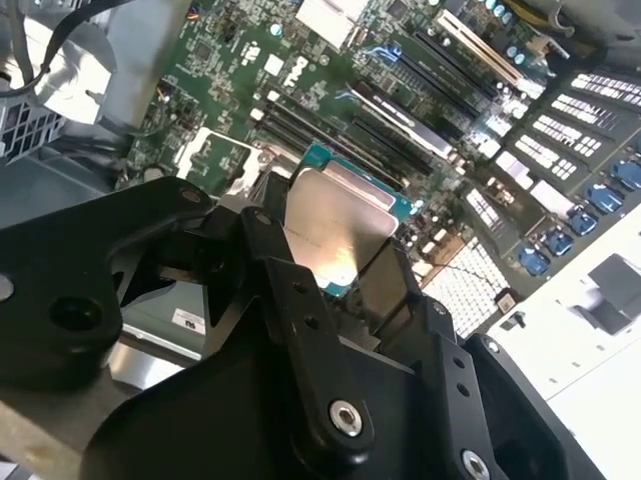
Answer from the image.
Query: Estimate the distance that separates the surface at x=394, y=309 and the surface at x=243, y=65. In centimeters, please. Number only.
Result: 27.5
Query: Estimate the distance that separates the surface at x=200, y=242 and the surface at x=402, y=190. In centimeters, please. Number only.
Result: 29.6
Query: Estimate the distance that separates the surface at x=475, y=194 and the surface at x=117, y=415. In centimeters, please. Number only.
Result: 36.1
Query: From the camera, how far is the surface at x=402, y=190? In centimeters, please. Number only.
Result: 37.2
Query: How far back from the lens is the surface at x=200, y=242? In centimeters, please. Number only.
Result: 10.1
Query: quick check: the surface at x=475, y=194 or the surface at x=117, y=415 closer to cam?
Result: surface at x=117, y=415
